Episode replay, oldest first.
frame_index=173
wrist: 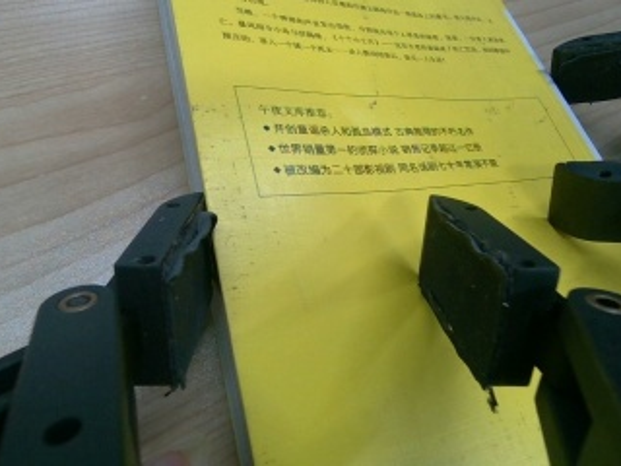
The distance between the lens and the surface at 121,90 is 5.1 inches.
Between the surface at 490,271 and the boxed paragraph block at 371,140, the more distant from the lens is the boxed paragraph block at 371,140.
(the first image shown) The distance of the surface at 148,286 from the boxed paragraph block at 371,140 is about 3.2 inches.
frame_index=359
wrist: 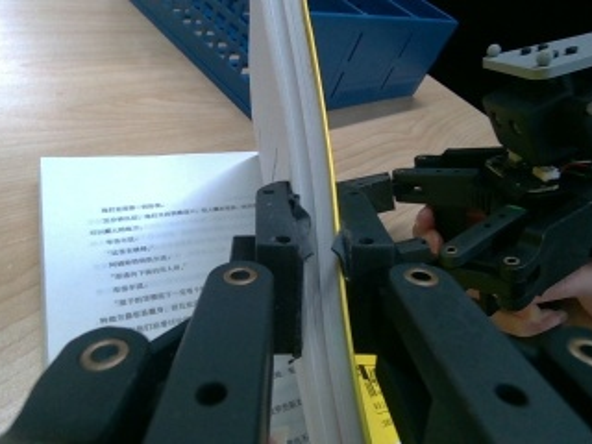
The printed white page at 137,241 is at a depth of 8.1 inches.
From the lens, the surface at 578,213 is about 6.7 inches away.
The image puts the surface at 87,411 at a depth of 1.9 inches.
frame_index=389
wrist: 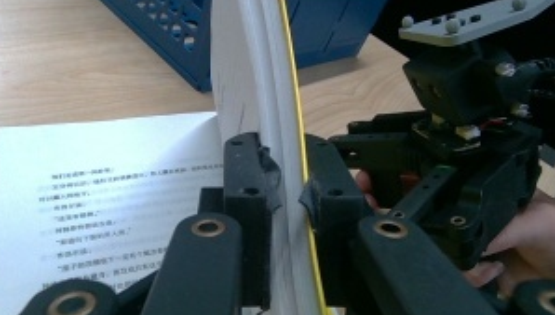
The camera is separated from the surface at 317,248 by 3.5 inches.
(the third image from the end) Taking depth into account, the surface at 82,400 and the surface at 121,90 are 4.3 inches apart.
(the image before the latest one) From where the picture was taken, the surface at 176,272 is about 7.9 inches away.
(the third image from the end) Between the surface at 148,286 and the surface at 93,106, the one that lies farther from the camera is the surface at 93,106.
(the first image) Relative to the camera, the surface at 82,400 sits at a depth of 2.0 inches.
